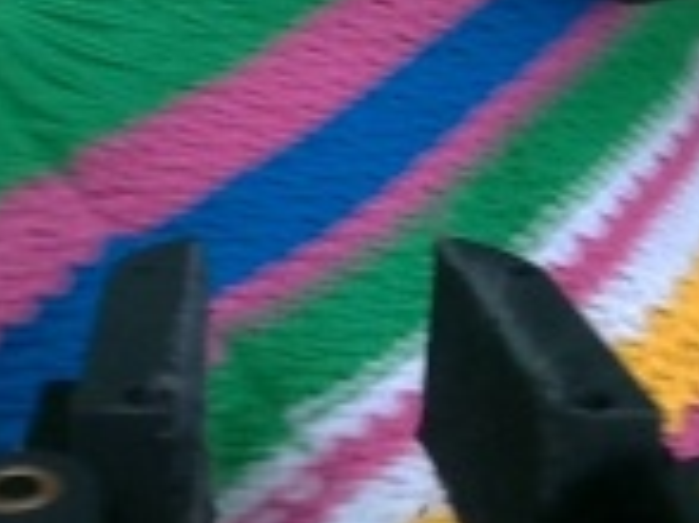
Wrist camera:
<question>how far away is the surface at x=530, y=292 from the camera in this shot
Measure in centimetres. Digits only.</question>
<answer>9.0</answer>
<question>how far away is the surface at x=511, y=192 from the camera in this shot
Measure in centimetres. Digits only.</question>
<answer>16.0</answer>
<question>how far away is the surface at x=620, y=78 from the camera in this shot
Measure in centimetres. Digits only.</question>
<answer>17.7</answer>
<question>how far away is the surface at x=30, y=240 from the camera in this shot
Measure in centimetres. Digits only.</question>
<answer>13.0</answer>
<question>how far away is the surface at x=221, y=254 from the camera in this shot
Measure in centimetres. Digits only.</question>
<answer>13.9</answer>
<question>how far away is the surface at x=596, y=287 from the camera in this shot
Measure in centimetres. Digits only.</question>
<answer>15.6</answer>
